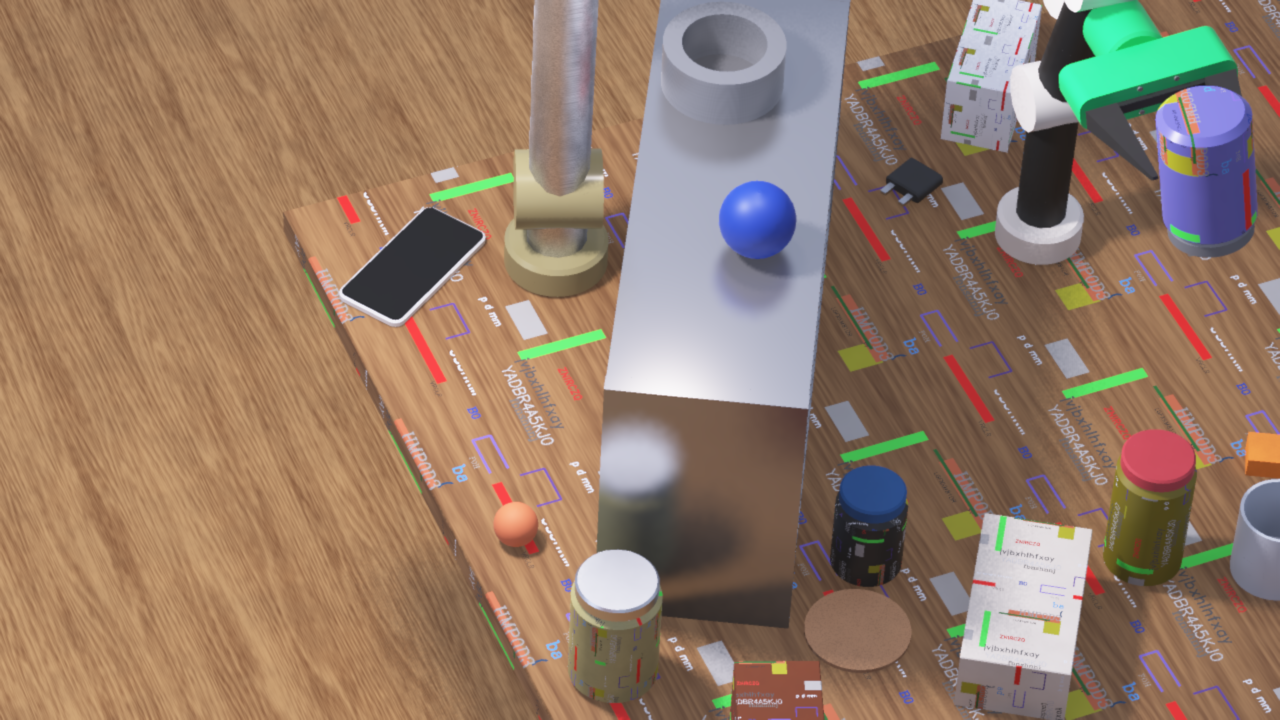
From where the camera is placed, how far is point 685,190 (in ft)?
13.817

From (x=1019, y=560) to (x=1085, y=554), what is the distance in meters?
0.059

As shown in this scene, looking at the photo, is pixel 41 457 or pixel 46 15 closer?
pixel 41 457

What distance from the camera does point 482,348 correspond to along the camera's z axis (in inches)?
175.47

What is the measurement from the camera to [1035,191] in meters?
4.515

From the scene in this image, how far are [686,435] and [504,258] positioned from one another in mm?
511

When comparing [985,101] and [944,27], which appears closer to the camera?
[985,101]

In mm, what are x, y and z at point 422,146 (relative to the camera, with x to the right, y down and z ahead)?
(-262, -257, 5816)

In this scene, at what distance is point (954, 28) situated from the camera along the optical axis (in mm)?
6000

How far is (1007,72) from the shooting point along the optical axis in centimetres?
463.2

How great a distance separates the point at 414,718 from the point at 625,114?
3.240ft

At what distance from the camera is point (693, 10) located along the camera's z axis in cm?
430.4

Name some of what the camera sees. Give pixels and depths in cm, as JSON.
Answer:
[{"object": "coaster", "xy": [857, 630], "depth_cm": 422.8}]

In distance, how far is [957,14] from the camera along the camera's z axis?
601.8 cm

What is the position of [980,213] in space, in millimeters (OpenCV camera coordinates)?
(324, -140, 4607)

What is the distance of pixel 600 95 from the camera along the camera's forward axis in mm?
5890

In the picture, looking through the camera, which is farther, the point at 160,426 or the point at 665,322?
the point at 160,426

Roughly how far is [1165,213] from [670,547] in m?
0.513
